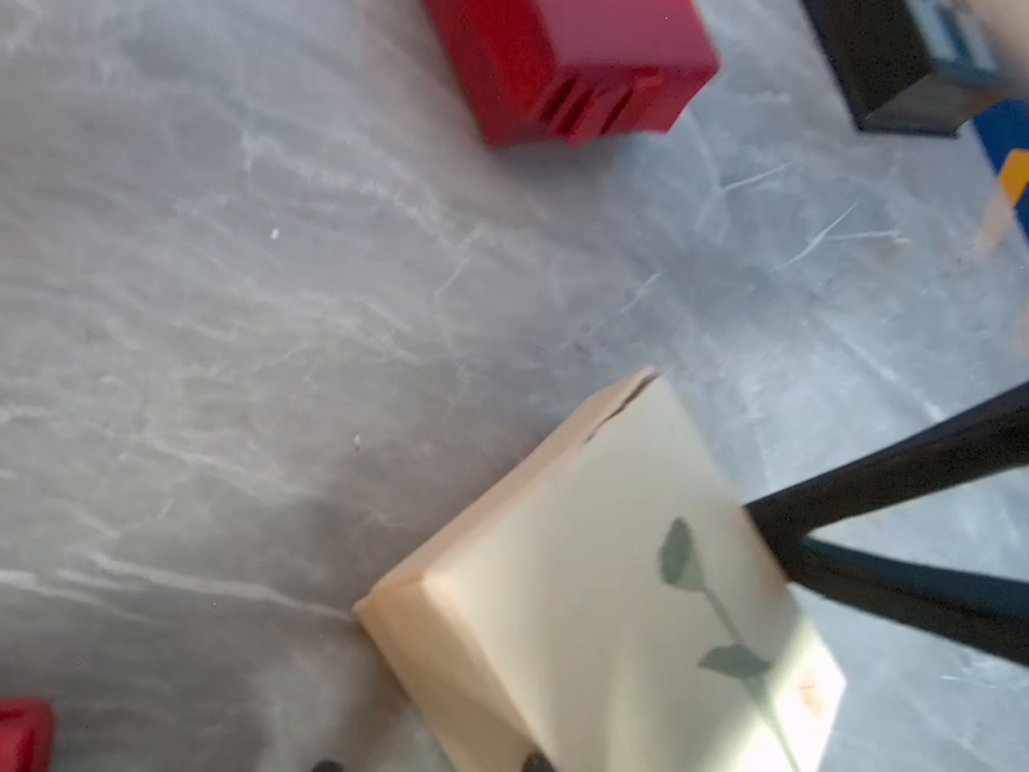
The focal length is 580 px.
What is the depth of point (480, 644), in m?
0.095
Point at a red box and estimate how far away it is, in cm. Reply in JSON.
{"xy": [577, 43], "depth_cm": 15.9}
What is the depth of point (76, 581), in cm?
10.8
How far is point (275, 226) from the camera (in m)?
0.144
